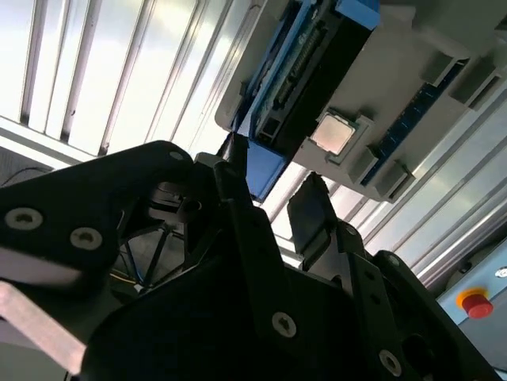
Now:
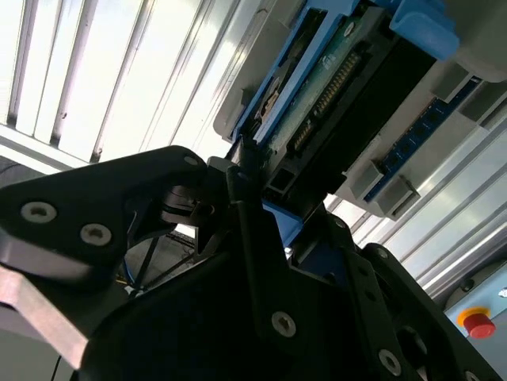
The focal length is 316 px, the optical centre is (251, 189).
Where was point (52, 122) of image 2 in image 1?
[62, 119]
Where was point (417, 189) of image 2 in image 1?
[413, 172]
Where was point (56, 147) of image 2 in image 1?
[66, 142]
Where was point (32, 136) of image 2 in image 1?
[44, 132]
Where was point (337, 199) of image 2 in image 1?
[335, 185]
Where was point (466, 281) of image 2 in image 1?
[463, 263]
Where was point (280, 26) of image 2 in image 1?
[272, 19]
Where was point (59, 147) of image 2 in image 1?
[69, 142]
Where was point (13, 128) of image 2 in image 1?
[26, 125]
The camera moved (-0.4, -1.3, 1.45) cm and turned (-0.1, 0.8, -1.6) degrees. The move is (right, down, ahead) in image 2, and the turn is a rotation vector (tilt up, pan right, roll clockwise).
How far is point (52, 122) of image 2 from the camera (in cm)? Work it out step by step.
Same point in image 1: (62, 119)
Lens distortion: small
With the camera's turn undone = (62, 119) rotated by (0.1, -0.8, 1.6) degrees = (58, 112)
Shift in y = 112 - 122 = -10 px
Pixels from centre = 112 - 189 = -77 px
Depth = (focal length * move down - pixels from centre * move ahead) / shift = (316 * (-1.3) - (-77) * 1.45) / (-10) = (-410.8 - (-111.65)) / (-10) = -299.15 / (-10) = 29.9 cm
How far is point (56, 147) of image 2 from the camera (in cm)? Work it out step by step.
Same point in image 1: (66, 142)
Lens distortion: small
With the camera's turn undone = (66, 142) rotated by (0.1, -0.8, 1.6) degrees = (61, 136)
Shift in y = 136 - 147 = -11 px
Pixels from centre = 136 - 189 = -53 px
Depth = (focal length * move down - pixels from centre * move ahead) / shift = (316 * (-1.3) - (-53) * 1.45) / (-11) = (-410.8 - (-76.85)) / (-11) = -333.95 / (-11) = 30.4 cm
